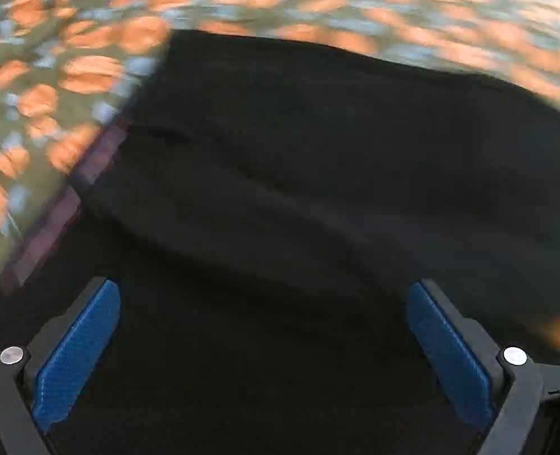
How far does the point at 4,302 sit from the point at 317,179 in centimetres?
18.1

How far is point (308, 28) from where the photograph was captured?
9.58 inches

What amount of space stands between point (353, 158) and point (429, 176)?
4.2 cm

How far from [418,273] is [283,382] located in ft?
0.235

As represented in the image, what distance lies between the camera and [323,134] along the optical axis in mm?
184

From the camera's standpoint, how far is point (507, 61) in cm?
23.5

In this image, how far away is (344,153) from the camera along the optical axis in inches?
6.94

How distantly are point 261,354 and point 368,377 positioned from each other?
45 mm

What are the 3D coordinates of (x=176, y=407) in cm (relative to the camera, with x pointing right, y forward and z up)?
(-4.2, 12.7, -7.7)

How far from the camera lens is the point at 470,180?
168 millimetres

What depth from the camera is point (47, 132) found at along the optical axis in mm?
197

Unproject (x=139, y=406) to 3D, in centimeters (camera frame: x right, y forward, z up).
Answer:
(-5.8, 12.7, -7.9)

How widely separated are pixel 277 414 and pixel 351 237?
81mm

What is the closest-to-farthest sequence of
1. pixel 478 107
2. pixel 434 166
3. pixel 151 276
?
pixel 151 276 < pixel 434 166 < pixel 478 107

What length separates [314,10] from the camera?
0.835ft

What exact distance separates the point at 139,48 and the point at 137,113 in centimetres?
8.3

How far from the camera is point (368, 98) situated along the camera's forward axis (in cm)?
20.4

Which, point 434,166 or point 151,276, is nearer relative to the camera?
point 151,276

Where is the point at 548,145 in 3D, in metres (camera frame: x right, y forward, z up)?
(0.188, 0.183, 0.049)

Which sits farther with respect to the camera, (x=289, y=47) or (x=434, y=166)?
(x=289, y=47)

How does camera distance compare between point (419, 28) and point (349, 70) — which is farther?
point (419, 28)

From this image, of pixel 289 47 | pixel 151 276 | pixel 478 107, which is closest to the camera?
pixel 151 276

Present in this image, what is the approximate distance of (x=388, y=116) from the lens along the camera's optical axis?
0.640 feet
